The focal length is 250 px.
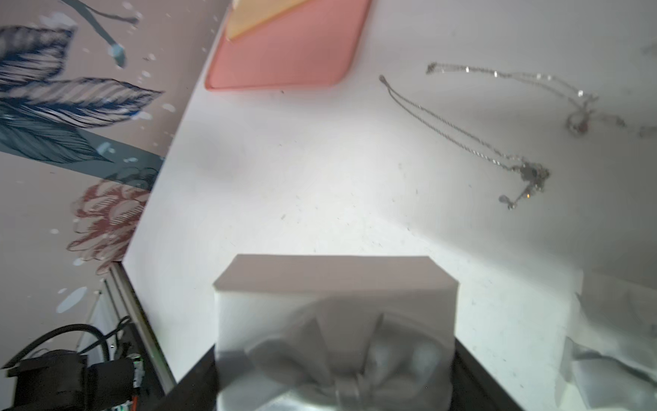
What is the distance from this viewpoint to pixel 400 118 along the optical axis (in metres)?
0.268

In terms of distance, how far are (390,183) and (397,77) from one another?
11.6 cm

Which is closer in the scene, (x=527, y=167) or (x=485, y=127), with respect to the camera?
(x=527, y=167)

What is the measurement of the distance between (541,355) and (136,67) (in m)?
0.786

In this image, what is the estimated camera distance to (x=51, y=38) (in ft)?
1.540

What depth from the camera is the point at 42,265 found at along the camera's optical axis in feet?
1.839

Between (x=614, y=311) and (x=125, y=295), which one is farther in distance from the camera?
(x=125, y=295)

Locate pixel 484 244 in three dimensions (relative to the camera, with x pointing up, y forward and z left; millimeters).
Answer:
(-29, 201, -126)

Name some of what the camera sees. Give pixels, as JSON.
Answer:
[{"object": "silver ribbon bow", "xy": [349, 392]}]

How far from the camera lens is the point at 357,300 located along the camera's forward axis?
0.238ft

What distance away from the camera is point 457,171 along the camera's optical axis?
0.224m

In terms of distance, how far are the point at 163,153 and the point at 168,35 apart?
0.831 ft

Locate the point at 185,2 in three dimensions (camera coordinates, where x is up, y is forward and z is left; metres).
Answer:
(0.437, 0.583, 0.328)

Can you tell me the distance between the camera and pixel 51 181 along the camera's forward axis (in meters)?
0.530

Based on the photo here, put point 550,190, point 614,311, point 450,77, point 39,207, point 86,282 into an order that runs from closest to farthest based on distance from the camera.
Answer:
point 614,311
point 550,190
point 450,77
point 39,207
point 86,282

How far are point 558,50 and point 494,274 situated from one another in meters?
0.178

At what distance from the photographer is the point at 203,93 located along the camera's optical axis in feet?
1.842

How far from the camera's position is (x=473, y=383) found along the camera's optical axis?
70mm
